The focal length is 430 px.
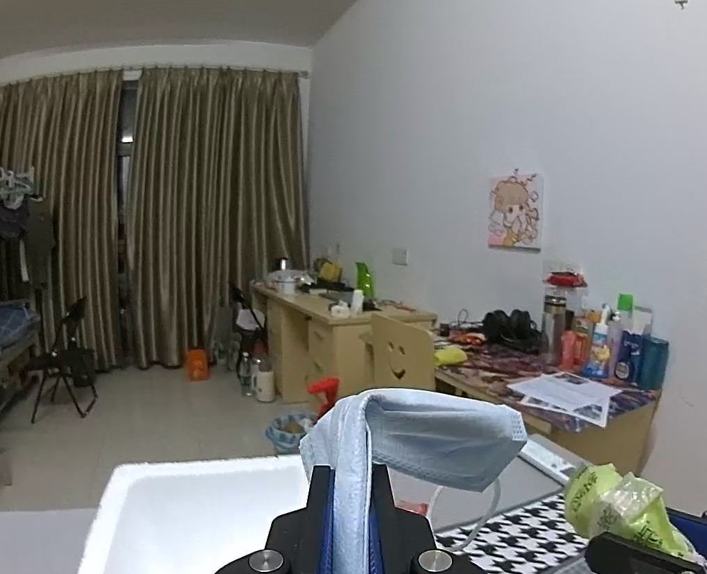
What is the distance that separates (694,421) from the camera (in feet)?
2.979

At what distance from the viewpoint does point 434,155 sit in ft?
7.071

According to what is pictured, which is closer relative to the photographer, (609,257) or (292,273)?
(609,257)

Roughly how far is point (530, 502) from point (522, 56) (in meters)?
1.723

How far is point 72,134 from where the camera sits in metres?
3.020

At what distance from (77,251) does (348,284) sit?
2.377 m

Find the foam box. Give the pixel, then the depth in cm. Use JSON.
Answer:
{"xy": [178, 509], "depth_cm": 26.8}

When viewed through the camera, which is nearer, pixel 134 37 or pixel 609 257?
pixel 609 257

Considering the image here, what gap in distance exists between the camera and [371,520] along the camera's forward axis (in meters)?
0.089

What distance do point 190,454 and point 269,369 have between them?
99.0 cm

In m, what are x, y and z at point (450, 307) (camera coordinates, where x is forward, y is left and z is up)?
(2.050, -0.474, -0.092)

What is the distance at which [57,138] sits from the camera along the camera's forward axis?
296.1 centimetres

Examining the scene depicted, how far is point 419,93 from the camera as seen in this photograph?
2.263m

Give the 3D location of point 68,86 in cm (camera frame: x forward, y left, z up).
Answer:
(294.6, 251.1, 197.5)

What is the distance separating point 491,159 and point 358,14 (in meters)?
2.111

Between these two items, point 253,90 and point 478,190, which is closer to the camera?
point 478,190

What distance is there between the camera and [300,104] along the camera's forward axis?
390.6cm

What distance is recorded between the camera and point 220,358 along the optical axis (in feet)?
11.386
